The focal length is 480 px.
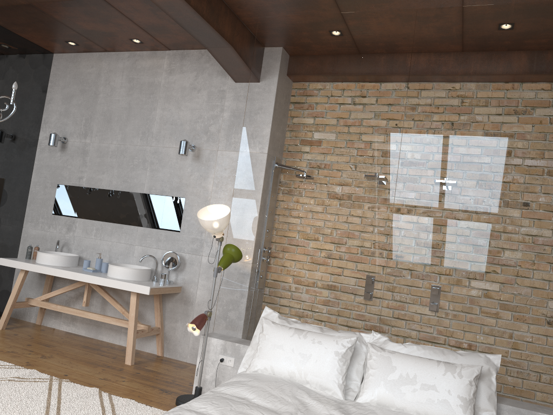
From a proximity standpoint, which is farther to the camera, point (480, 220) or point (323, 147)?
point (323, 147)

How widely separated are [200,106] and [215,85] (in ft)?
0.93

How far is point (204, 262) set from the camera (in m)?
5.01

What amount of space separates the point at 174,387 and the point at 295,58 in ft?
9.96

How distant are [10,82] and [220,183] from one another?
288cm

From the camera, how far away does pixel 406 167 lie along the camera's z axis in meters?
3.75

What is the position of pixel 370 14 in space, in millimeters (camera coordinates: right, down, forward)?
(789, -1611, 4008)

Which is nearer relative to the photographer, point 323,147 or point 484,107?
point 484,107

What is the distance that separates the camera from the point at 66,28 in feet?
17.4

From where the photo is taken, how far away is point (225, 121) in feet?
16.8

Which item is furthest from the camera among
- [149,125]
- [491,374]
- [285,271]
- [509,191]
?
[149,125]

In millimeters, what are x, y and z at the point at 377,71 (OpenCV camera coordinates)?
(827, -1115, 3930)

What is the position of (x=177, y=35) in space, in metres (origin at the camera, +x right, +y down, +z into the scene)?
(-1.05, -1.81, 5.05)

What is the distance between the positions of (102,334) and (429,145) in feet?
13.2

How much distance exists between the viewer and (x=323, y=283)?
3.88 meters

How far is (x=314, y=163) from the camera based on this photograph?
4029mm

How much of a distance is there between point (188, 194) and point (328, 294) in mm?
2089

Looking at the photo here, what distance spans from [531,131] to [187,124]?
11.1 feet

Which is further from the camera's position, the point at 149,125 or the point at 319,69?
the point at 149,125

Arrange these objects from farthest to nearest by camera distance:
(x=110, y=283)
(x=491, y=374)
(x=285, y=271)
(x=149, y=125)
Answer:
1. (x=149, y=125)
2. (x=110, y=283)
3. (x=285, y=271)
4. (x=491, y=374)

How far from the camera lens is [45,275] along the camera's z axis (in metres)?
5.77

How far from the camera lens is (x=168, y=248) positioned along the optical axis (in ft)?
17.0

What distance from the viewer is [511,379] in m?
3.31
